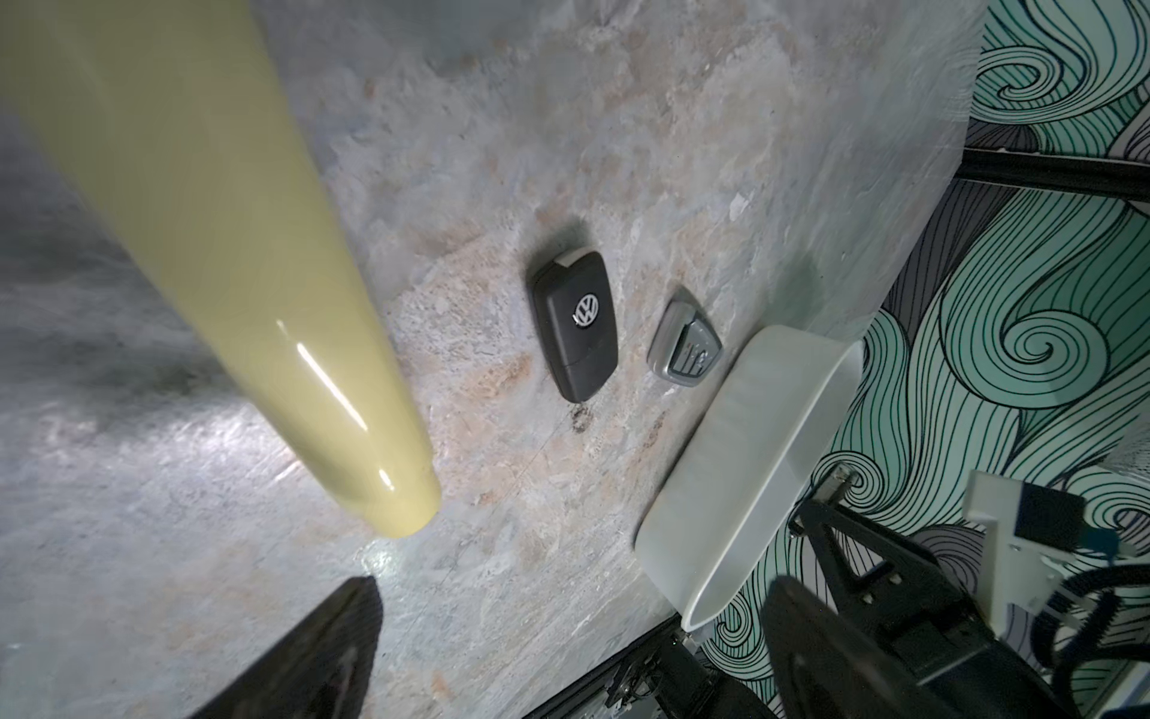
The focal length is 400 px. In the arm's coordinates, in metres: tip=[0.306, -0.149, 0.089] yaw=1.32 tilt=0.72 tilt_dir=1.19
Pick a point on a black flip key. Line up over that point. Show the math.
Black flip key: pixel (569, 286)
Going straight down, the gripper lands at: (422, 420)
Error right in the picture ≈ 0.057 m
Error up in the picture ≈ 0.038 m
Picture right, in the arm's axes = (cos(yaw), sin(yaw)) = (cos(1.32), sin(1.32)) = (0.248, 0.969)
Picture up, in the arm's axes = (-sin(yaw), cos(yaw)) = (-0.969, 0.248)
Move = error right × picture right + error up × picture up = 0.057 × (0.248, 0.969) + 0.038 × (-0.969, 0.248) = (-0.023, 0.065) m
Goal = tip + move = (0.306, -0.149) + (-0.023, 0.065) = (0.283, -0.084) m
Distance to move = √((-0.023)² + 0.065²) = 0.069 m
Lined up already (within 0.02 m)? 0.069 ≥ 0.02, so no
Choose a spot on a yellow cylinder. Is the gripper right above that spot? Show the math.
Yellow cylinder: pixel (141, 85)
Going straight down, the gripper lands at: (422, 420)
Error right in the picture ≈ -0.036 m
Error up in the picture ≈ 0.095 m
Picture right, in the arm's axes = (cos(yaw), sin(yaw)) = (cos(1.32), sin(1.32)) = (0.248, 0.969)
Picture up, in the arm's axes = (-sin(yaw), cos(yaw)) = (-0.969, 0.248)
Move = error right × picture right + error up × picture up = -0.036 × (0.248, 0.969) + 0.095 × (-0.969, 0.248) = (-0.101, -0.011) m
Goal = tip + move = (0.306, -0.149) + (-0.101, -0.011) = (0.205, -0.160) m
Distance to move = √((-0.101)² + (-0.011)²) = 0.102 m
Lined up (within 0.02 m)? 0.102 ≥ 0.02, so no
